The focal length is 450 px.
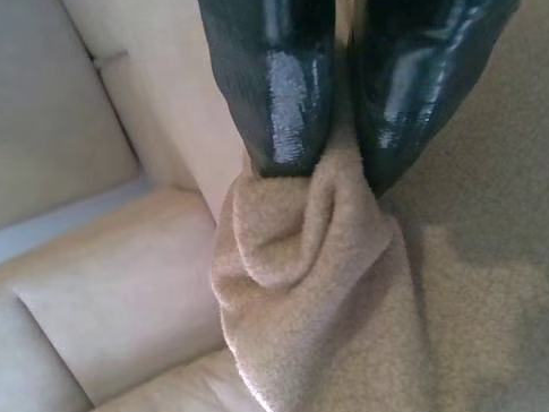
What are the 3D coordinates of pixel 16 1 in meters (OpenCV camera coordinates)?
(-0.558, -0.441, 1.022)

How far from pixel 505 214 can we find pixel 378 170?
1.41 inches

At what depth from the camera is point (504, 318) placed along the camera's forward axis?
87 mm

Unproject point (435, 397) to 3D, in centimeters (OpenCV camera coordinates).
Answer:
(3.1, 3.7, 8.3)

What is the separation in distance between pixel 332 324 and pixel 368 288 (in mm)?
11

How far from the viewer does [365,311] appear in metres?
0.086

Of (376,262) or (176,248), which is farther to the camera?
(176,248)

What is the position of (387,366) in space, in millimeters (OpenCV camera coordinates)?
(22, 31, 84)

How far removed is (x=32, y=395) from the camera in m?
0.876

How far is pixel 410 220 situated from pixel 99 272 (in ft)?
2.798

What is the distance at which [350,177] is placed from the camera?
0.073 metres

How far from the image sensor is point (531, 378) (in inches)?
3.28

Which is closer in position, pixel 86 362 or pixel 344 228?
pixel 344 228

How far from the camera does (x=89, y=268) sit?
0.854 meters

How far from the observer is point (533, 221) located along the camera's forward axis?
9.3cm

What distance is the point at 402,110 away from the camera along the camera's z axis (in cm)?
6.6

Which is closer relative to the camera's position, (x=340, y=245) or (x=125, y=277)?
(x=340, y=245)

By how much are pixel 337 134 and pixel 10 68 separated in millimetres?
1179

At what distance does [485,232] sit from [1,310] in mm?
953

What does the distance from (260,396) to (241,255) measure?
0.028 metres

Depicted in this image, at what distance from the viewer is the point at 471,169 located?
9.6 cm
